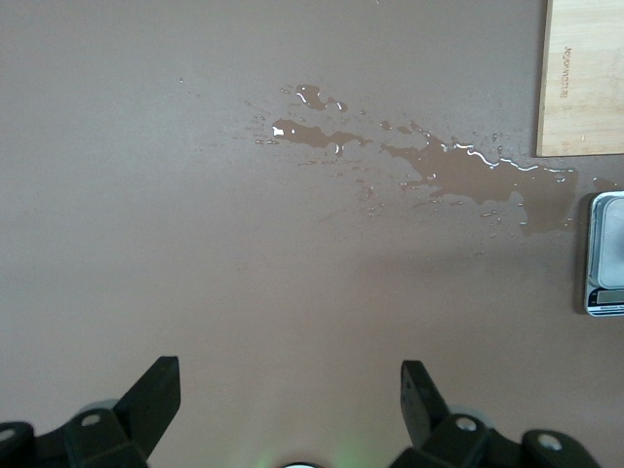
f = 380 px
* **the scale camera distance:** 576 millimeters.
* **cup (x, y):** Not in view.
